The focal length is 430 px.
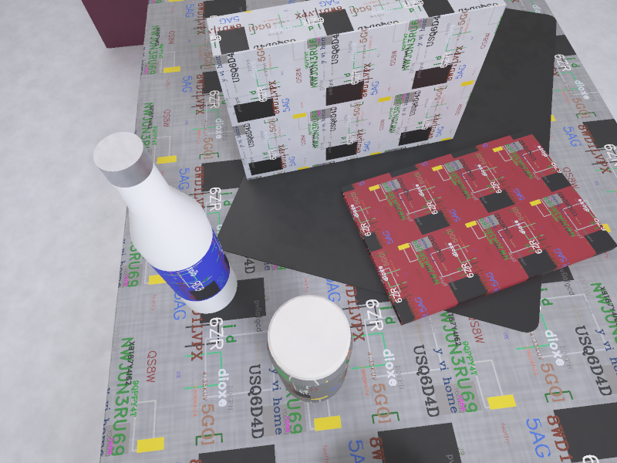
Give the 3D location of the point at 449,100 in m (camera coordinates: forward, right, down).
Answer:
(0.477, 0.157, -0.146)

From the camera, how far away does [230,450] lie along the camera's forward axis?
388 mm

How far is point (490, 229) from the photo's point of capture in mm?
470

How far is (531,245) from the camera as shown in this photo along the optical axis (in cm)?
45.9

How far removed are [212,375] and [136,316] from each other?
10.5cm

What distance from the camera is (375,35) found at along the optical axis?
1.245ft

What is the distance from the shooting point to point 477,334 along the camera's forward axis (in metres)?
0.429

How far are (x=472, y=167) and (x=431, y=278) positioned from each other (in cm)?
15.5

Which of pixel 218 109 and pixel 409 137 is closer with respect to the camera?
pixel 409 137

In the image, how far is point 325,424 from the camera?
395 millimetres

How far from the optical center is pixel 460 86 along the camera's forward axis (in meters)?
0.460

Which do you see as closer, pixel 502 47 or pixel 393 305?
pixel 393 305

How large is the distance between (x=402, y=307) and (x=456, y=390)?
0.296 ft

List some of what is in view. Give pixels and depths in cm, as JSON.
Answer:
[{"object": "box", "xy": [348, 76], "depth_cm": 41.4}, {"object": "jar", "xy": [310, 346], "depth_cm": 29.8}, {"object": "bottle", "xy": [167, 225], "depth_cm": 30.7}, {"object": "book", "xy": [471, 224], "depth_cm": 47.3}]

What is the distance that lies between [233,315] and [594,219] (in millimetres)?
406

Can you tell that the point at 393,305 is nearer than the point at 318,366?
No

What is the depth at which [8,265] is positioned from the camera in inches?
53.86

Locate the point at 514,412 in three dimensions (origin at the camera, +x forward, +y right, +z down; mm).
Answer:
(394, 190, 167)
